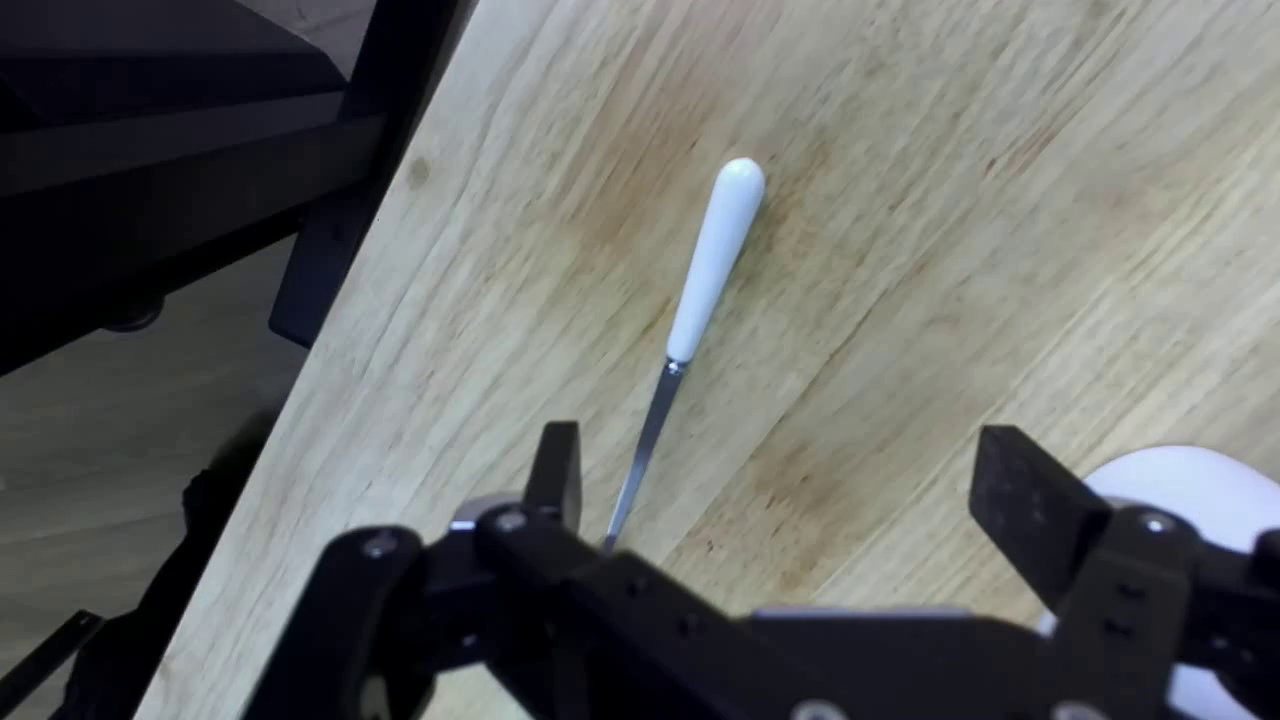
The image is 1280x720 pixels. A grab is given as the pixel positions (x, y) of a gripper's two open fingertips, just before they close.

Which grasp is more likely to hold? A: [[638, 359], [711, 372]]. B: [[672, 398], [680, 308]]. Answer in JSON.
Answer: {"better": "A", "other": "too_narrow"}

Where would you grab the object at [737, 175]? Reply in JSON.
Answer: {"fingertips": [[630, 338], [722, 370]]}

